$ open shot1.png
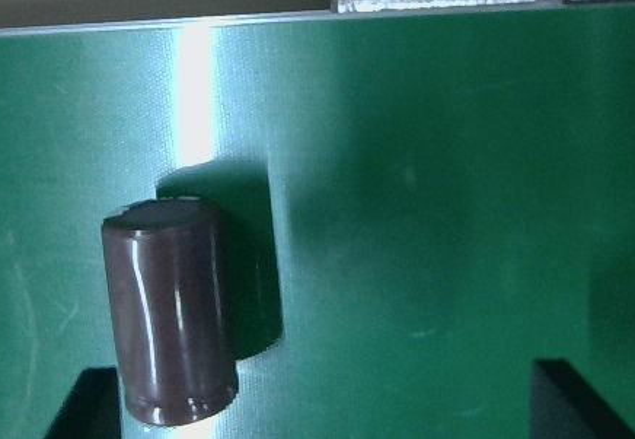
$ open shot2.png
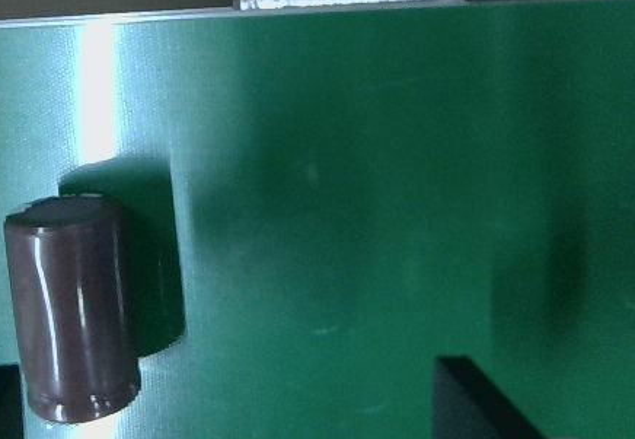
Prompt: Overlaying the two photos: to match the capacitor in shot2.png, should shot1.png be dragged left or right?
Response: Left.

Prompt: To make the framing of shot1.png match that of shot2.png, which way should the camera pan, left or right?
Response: Right.

